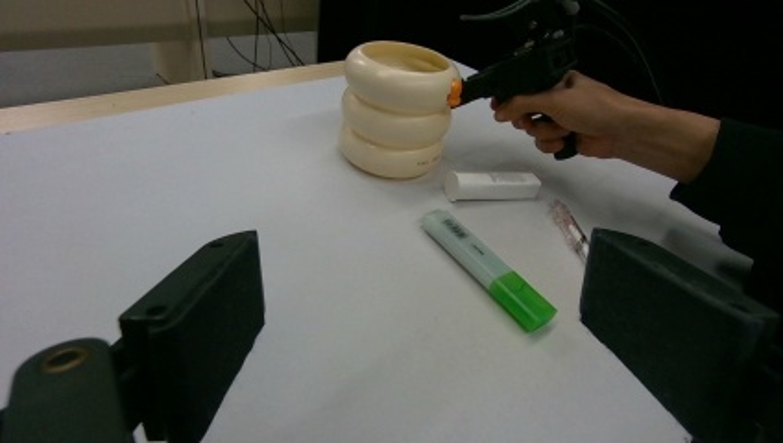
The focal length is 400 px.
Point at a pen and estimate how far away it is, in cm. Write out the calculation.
Location: (506, 287)
Edge pixels: (432, 213), (545, 324)
Size in pixels = sqrt((545 - 432)^2 + (324 - 213)^2) = 158 px
Physical size: about 11.6 cm
Depth = focal length * physical size / size in pixels = 400 * 11.6 / 158 = 29.4 cm
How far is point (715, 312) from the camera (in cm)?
6.6
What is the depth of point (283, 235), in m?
0.294
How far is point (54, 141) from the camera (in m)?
0.335
